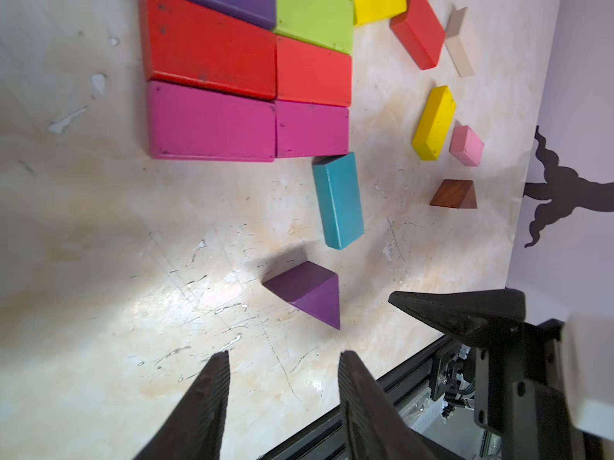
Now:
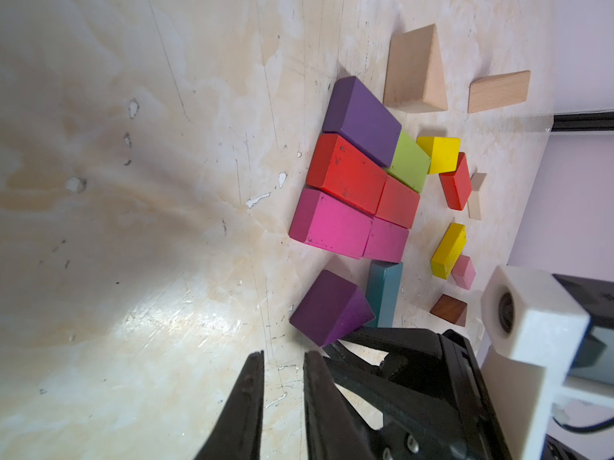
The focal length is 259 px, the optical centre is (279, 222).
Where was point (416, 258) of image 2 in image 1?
[387, 145]
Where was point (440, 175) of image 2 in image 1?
[391, 25]
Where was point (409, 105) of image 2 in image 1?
out of view
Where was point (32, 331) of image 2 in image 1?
out of view
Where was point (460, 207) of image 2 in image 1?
[434, 63]
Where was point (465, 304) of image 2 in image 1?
[470, 182]
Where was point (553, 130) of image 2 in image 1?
out of view
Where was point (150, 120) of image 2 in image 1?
out of view
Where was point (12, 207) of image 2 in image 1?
out of view
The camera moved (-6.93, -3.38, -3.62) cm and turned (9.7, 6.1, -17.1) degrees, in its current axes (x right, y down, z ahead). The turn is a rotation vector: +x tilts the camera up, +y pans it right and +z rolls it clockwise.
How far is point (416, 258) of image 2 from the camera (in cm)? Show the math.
Same point in image 1: (387, 145)
Lens distortion: small
Without the rotation = (387, 145) rotated by (-9.7, -6.1, 17.1) degrees = (364, 221)
Shift in x = 364 - 416 = -52 px
Pixels from centre = 364 - 279 = 85 px
Depth = (focal length * move right - pixels from centre * move ahead) / shift = (259 * (-6.93) - 85 * (-3.62)) / (-52) = (-1794.87 - (-307.7)) / (-52) = -1487.17 / (-52) = 28.6 cm
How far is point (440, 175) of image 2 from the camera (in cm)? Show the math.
Same point in image 1: (391, 25)
Lens distortion: small, but non-square pixels can throw off triangulation
Estimated depth ≈ 27.2 cm
